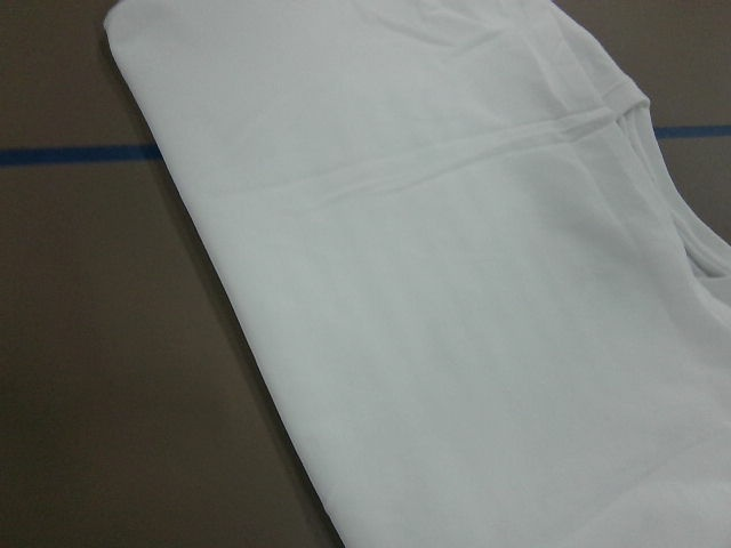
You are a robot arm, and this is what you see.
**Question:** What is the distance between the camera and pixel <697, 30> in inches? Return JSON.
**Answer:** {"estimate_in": 19.0}

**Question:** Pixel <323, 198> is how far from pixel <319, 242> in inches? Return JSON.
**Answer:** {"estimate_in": 1.2}

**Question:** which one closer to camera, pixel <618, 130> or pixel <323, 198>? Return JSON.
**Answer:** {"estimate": "pixel <323, 198>"}

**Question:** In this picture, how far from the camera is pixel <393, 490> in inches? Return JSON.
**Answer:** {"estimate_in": 11.5}

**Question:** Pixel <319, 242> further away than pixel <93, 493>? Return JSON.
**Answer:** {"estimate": true}

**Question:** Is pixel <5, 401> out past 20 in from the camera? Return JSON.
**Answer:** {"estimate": false}

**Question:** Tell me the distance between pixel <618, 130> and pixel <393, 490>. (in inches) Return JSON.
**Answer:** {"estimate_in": 12.5}

